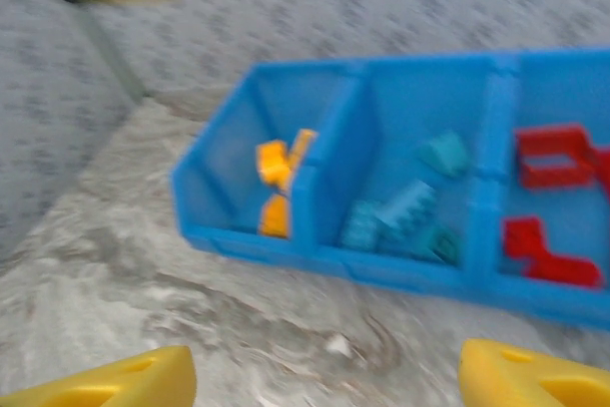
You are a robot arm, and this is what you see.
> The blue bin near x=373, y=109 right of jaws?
yes
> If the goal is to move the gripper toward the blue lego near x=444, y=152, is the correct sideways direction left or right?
right
